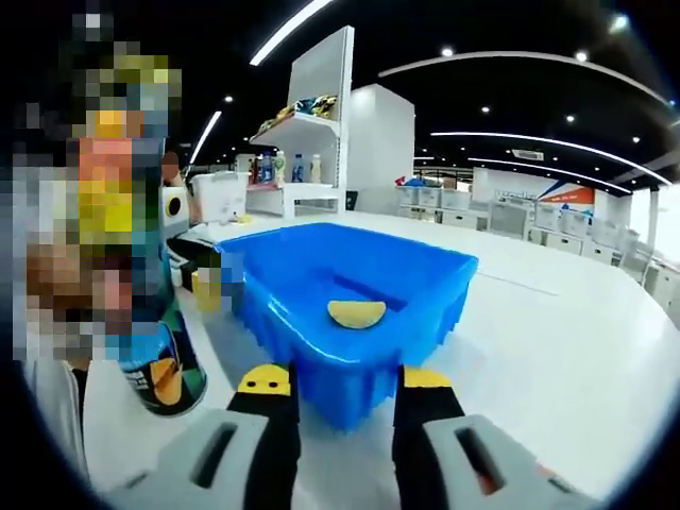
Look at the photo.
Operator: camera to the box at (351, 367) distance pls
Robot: ~3.0in
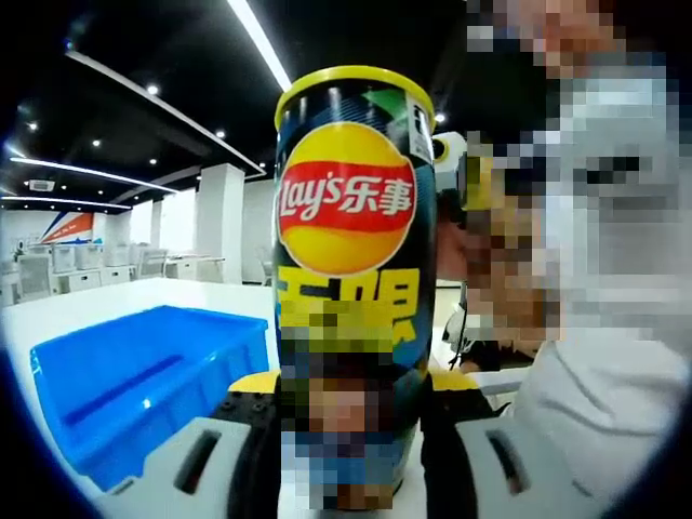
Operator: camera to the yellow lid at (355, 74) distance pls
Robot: ~2.1in
